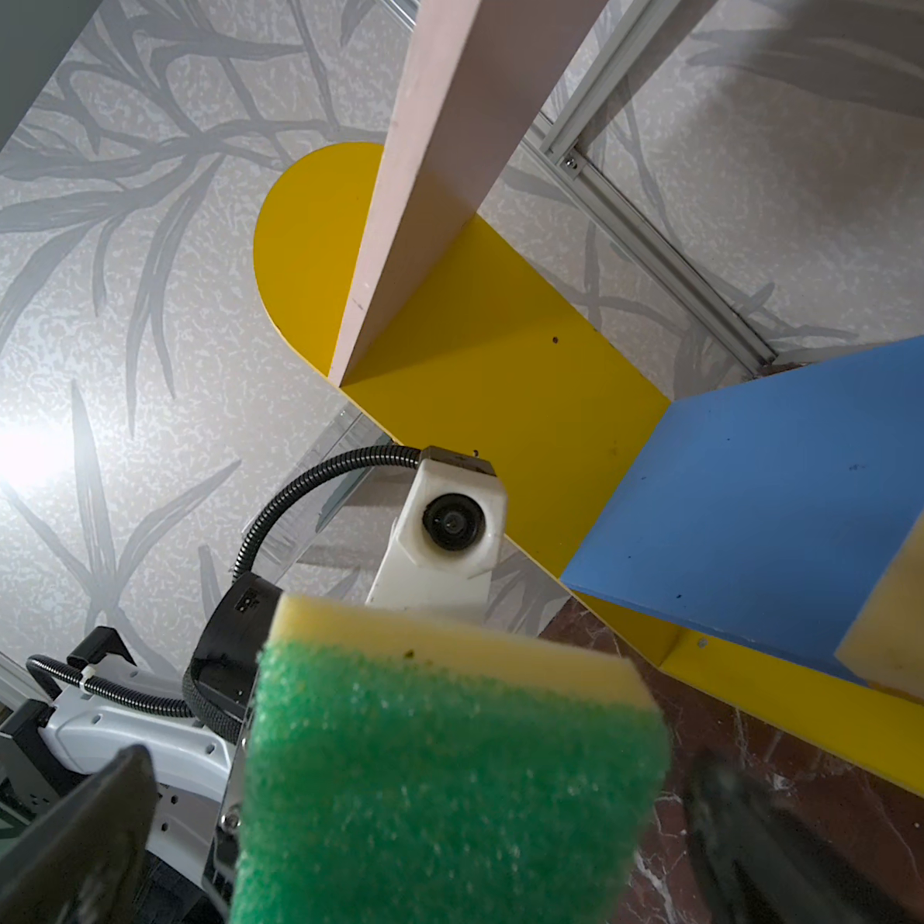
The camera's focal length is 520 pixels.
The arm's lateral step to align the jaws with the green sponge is 1 cm to the right.
